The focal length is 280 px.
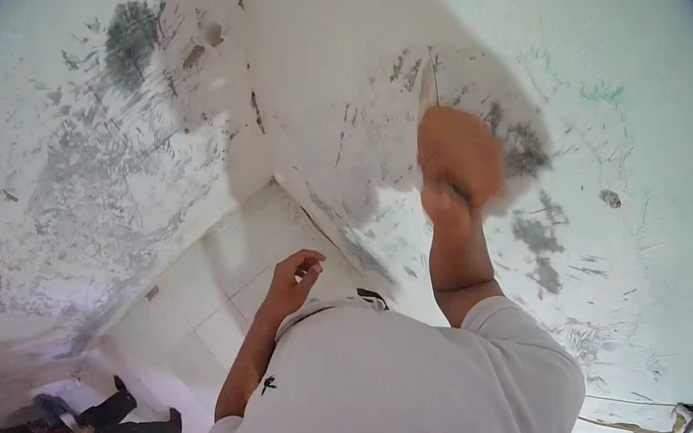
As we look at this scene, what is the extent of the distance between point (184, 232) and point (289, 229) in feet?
1.96

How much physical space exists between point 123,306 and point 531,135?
1846 millimetres

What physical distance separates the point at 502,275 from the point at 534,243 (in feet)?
0.44

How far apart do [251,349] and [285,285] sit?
5.15 inches

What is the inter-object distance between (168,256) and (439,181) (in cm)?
144.9

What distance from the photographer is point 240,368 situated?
39.4cm

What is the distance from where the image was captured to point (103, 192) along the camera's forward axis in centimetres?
59.7

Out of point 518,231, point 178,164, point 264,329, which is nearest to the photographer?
point 518,231

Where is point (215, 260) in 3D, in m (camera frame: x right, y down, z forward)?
(-0.731, 0.237, 1.398)

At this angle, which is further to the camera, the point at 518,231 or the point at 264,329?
the point at 264,329

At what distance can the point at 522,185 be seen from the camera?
327mm

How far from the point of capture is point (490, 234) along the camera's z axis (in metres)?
0.45

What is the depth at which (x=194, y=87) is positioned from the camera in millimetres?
636

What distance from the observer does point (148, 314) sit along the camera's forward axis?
48.89 inches

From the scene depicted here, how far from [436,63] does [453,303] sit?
1.160 ft

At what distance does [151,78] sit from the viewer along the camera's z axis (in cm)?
49.2

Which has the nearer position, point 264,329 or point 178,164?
point 264,329

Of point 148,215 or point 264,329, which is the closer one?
point 264,329

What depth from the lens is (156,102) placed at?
0.56 m

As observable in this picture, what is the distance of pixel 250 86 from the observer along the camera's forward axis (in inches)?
31.97

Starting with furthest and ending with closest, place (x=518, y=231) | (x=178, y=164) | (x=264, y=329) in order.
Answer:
(x=178, y=164)
(x=264, y=329)
(x=518, y=231)

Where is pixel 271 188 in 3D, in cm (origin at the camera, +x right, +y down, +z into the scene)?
(-43.9, -16.8, 155.8)

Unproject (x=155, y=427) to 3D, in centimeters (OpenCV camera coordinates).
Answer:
(-104.0, 110.8, 86.3)
